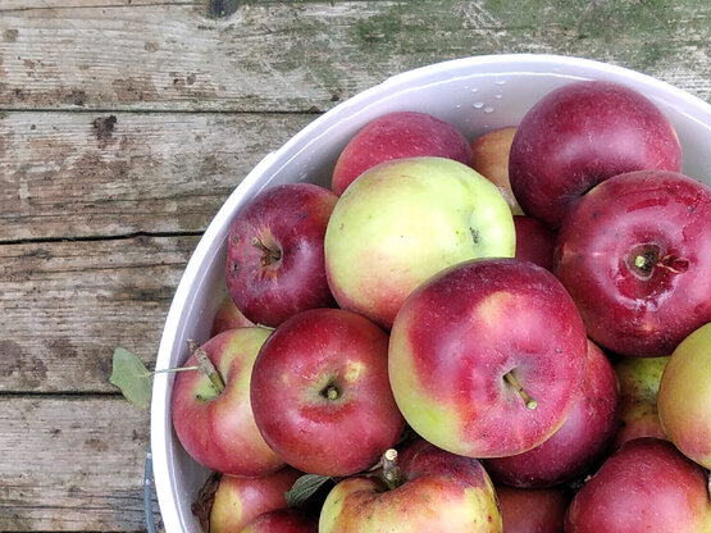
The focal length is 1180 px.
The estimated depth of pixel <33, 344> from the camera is 23.1 inches.
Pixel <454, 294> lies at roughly 15.5 inches from the camera.
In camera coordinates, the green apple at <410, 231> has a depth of 16.6 inches.
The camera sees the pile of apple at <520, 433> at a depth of 15.9 inches.
